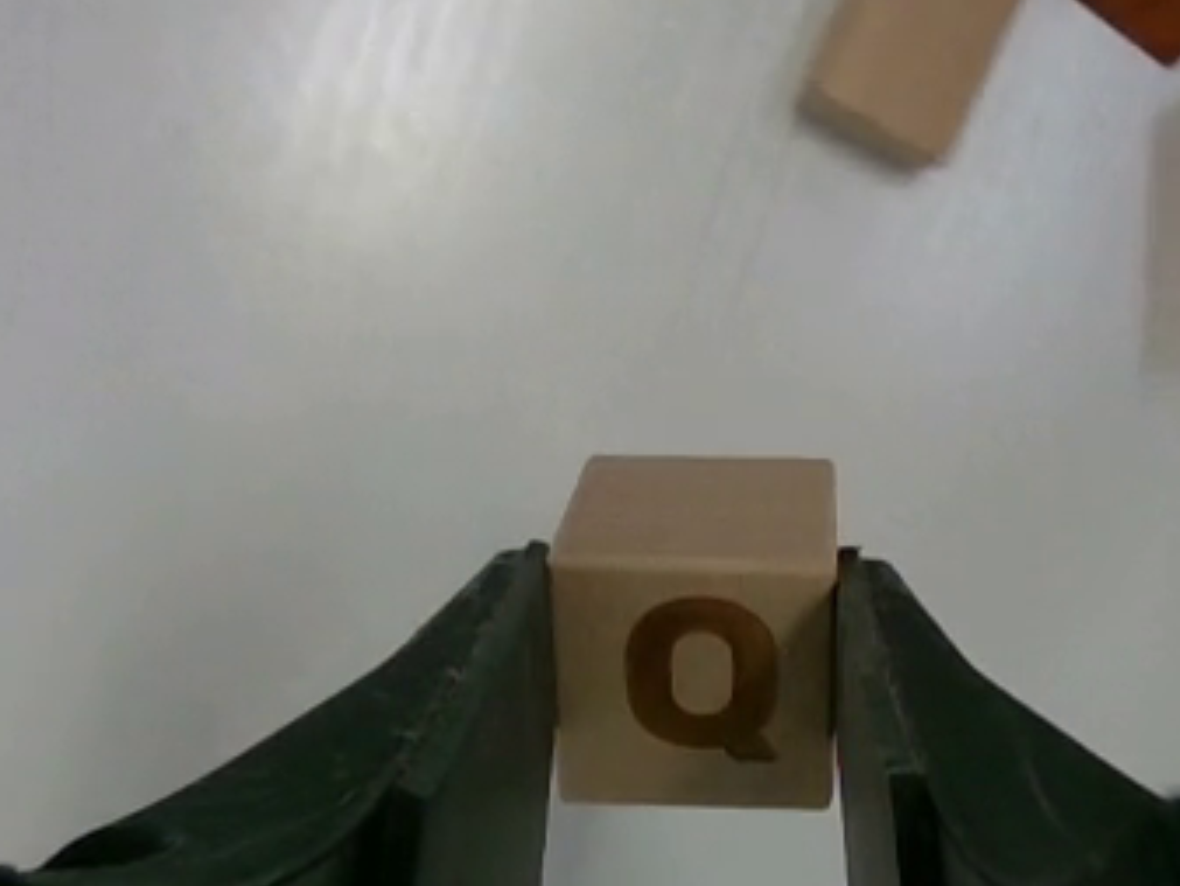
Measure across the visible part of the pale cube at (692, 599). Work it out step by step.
Physical size ≈ 3.9 cm
Edge pixels: (689, 805), (695, 462)
Size in pixels = √((695 - 689)² + (805 - 462)²) = 343 px
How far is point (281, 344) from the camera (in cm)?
24.5
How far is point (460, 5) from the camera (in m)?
0.25
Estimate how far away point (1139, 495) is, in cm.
29.7
